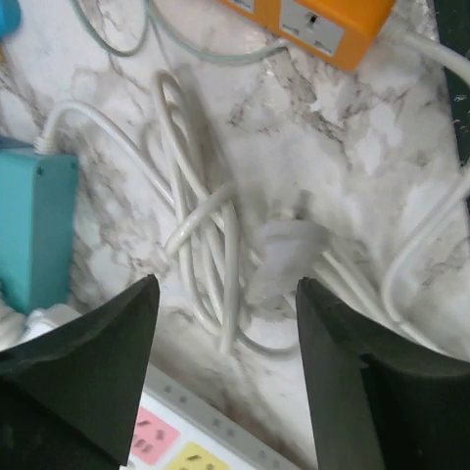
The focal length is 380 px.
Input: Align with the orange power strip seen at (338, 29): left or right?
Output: right
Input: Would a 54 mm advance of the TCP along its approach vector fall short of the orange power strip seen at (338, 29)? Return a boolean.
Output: True
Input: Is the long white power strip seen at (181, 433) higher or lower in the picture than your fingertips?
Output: Lower
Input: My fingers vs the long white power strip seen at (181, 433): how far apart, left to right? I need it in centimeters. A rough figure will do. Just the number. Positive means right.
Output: -4
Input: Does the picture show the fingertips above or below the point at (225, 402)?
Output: Above
